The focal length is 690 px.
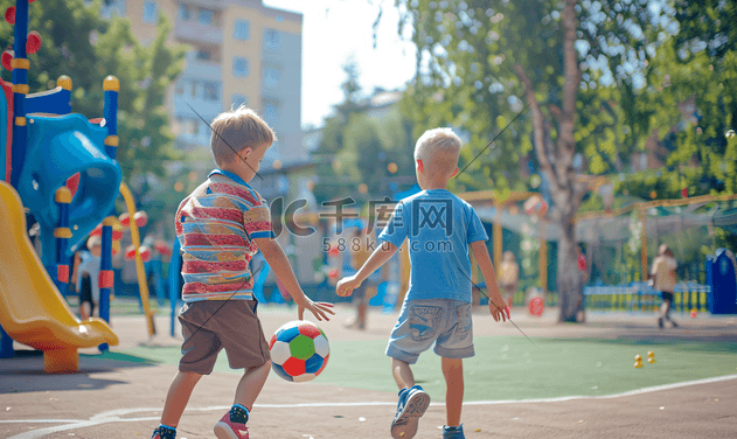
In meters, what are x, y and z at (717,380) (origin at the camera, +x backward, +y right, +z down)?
(-6.38, 3.21, 1.48)

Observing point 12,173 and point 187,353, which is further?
point 12,173

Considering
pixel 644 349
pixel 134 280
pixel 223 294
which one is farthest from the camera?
pixel 134 280

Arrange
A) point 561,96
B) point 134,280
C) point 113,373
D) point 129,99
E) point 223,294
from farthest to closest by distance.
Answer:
point 134,280
point 129,99
point 561,96
point 113,373
point 223,294

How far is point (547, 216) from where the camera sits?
23.3 m

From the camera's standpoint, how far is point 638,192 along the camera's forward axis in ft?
75.8

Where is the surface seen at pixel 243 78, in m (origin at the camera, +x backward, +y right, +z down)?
(-53.60, -9.73, -10.95)

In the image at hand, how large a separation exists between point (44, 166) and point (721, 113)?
27.2 ft

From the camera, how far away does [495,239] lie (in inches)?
843

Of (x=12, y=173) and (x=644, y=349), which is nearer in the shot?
(x=12, y=173)

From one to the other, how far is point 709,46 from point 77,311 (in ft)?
51.4

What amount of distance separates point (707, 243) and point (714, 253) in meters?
1.31

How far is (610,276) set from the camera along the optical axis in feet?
69.8

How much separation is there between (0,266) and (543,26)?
11.7 meters

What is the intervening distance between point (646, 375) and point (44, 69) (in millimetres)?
23263

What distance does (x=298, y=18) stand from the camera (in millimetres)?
56649

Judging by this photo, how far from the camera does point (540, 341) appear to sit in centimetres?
1135

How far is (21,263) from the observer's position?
22.6 feet

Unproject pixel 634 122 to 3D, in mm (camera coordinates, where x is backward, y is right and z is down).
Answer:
(-14120, 5413, -1983)

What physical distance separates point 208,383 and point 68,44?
22237mm

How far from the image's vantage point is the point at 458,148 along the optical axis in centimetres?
404

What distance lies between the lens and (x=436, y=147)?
13.3 ft

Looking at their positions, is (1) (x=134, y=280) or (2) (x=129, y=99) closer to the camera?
(2) (x=129, y=99)
